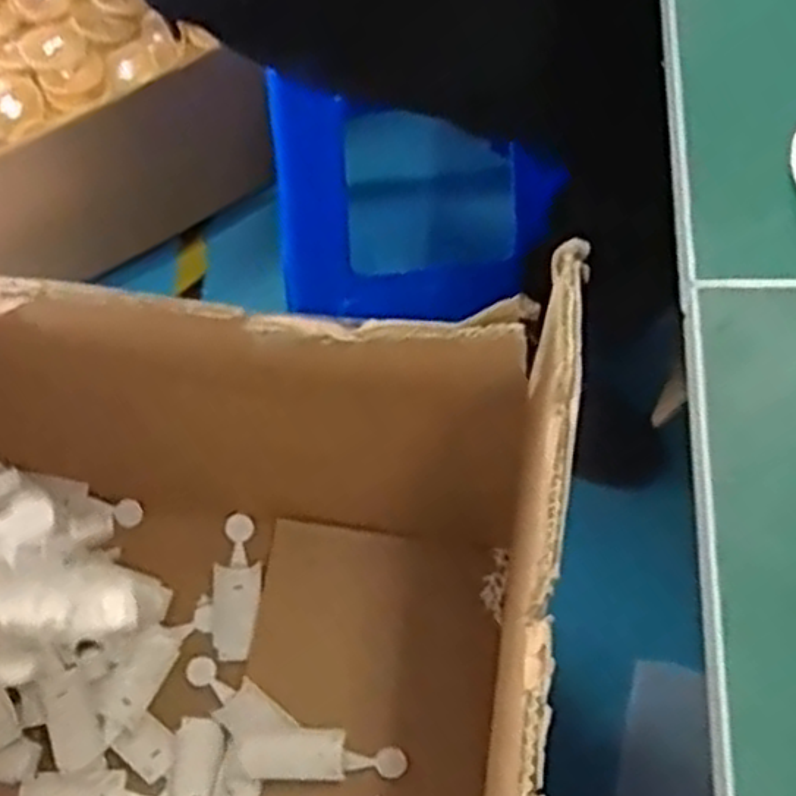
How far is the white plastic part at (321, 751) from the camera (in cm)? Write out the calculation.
Edge pixels: (235, 754), (405, 754)
Actual span ≈ 13.4 cm
Apparent span = 405 - 235 = 170 px
Focal length ≈ 1000 px
Distance = focal length · actual span / apparent span = 1000 · 13.4 / 170 = 78.8 cm
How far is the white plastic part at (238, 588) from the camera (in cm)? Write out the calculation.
Edge pixels: (243, 514), (228, 663)
Actual span ≈ 13.1 cm
Apparent span = √((243 - 228)² + (663 - 514)²) = 150 px
Distance = focal length · actual span / apparent span = 1000 · 13.1 / 150 = 87.3 cm
